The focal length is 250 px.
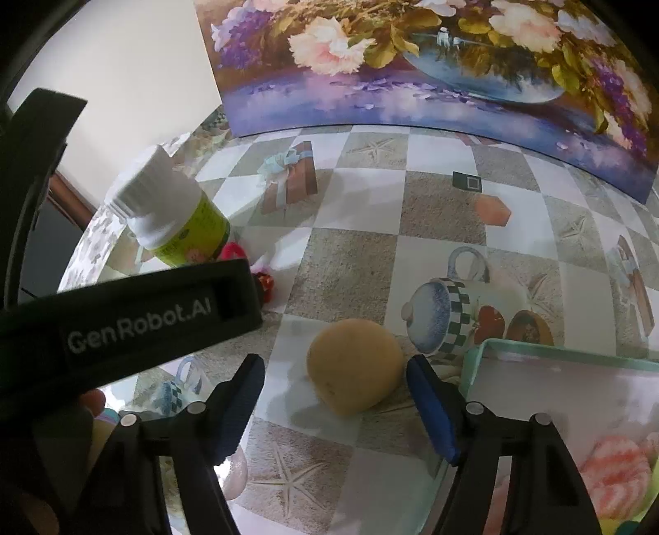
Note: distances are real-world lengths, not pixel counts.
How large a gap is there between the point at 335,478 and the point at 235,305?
11.1cm

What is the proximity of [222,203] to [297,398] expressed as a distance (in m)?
0.191

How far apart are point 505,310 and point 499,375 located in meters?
0.040

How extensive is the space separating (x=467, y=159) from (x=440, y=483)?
23.9 cm

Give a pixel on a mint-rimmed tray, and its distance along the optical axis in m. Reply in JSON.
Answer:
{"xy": [536, 352], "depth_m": 0.091}

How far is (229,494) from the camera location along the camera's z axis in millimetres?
111

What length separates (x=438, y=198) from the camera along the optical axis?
0.167m

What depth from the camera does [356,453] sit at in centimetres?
11.3

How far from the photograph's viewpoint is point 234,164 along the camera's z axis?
0.247 metres

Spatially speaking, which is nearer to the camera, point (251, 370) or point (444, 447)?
point (444, 447)

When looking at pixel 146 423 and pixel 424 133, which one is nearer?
pixel 146 423

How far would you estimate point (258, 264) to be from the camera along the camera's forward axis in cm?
17.6

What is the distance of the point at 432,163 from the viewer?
0.183 metres

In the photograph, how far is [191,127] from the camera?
355 mm

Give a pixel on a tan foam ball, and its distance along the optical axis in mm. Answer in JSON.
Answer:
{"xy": [355, 365], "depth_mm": 118}

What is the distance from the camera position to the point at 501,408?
102 mm

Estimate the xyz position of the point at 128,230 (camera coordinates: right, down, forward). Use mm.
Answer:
(-244, -71, 220)

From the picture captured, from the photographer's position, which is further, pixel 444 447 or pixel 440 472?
pixel 440 472

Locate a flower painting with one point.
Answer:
(433, 74)

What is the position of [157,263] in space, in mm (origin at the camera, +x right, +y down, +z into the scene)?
(-175, -26, 207)
